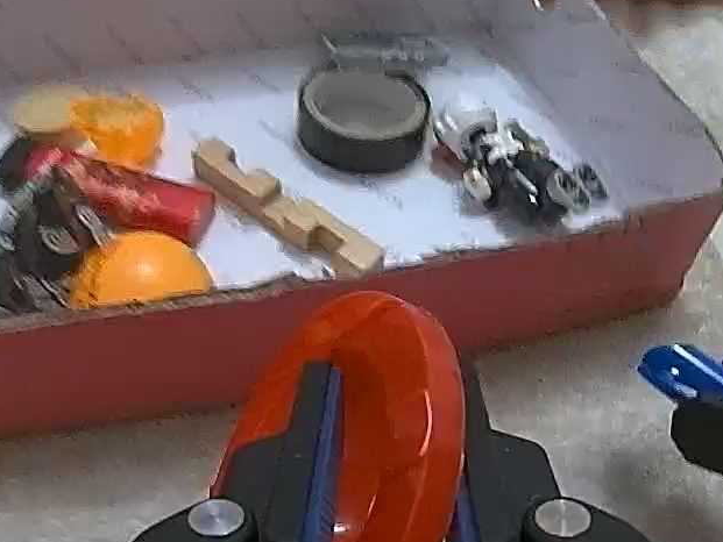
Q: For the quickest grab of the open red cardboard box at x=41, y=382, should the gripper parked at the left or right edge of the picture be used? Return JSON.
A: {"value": "left"}
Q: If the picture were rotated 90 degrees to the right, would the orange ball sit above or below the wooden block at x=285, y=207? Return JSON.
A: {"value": "above"}
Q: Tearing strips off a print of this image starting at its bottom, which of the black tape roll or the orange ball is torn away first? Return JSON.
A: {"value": "the orange ball"}
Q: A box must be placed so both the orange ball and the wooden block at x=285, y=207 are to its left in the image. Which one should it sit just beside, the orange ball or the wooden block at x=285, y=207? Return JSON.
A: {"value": "the wooden block"}
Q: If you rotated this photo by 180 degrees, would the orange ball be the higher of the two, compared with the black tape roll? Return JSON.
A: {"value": "yes"}
